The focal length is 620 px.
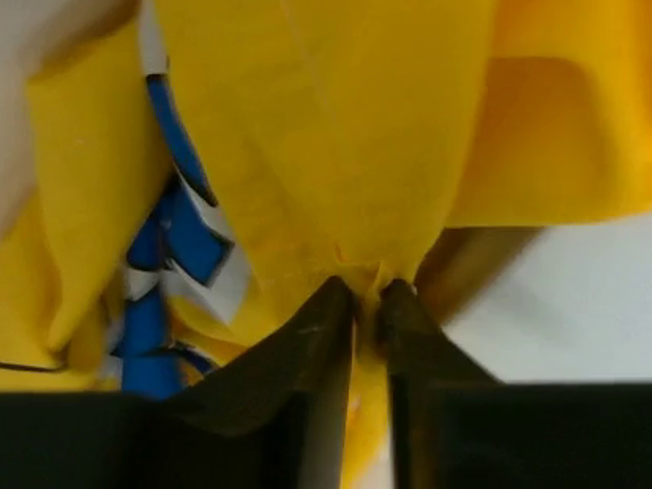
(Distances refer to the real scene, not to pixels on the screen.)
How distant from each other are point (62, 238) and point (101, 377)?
0.161ft

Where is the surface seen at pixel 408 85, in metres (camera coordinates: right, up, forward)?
(0.015, 0.029, 0.110)

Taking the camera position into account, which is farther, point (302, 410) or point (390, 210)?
point (390, 210)

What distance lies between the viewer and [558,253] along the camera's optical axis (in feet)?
0.451

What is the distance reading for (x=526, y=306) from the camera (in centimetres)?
15.1

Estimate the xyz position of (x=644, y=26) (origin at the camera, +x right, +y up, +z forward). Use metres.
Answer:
(0.054, 0.037, 0.097)

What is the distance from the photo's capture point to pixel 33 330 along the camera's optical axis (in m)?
0.187

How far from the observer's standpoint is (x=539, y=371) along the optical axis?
163mm

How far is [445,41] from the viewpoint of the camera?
10.4 cm

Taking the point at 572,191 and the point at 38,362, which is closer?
the point at 572,191

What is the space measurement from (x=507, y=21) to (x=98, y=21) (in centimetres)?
10.3

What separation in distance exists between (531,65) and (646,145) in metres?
0.025

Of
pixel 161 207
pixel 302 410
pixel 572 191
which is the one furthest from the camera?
pixel 161 207

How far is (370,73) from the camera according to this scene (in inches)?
4.42

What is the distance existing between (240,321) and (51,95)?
7.3 centimetres

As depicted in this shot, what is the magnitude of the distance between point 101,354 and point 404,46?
13.6 cm

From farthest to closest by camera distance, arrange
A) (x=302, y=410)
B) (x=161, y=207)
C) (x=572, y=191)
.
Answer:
(x=161, y=207) → (x=572, y=191) → (x=302, y=410)

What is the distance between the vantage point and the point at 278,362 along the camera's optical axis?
94 mm

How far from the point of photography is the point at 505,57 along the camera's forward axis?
0.109 m

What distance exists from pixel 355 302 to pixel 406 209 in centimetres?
2.6

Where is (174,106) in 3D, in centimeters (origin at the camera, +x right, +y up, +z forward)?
(-3.4, 3.2, 14.5)

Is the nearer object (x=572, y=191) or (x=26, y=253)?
(x=572, y=191)

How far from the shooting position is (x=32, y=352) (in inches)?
7.39
